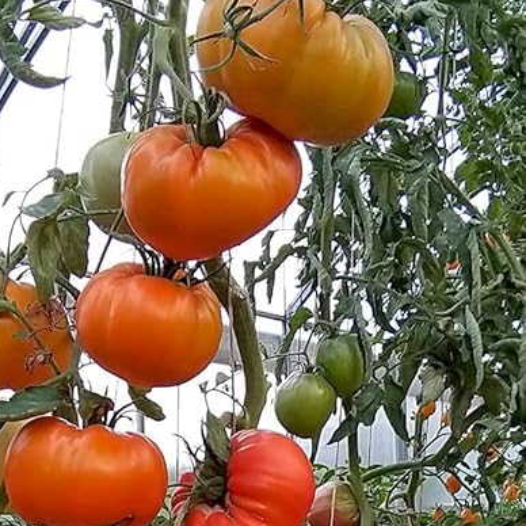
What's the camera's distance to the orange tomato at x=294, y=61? Roughly 91.2 cm
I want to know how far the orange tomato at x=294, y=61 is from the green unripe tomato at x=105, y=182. Roughly 13.9 cm
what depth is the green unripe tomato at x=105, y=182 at Roughly 95.6 cm
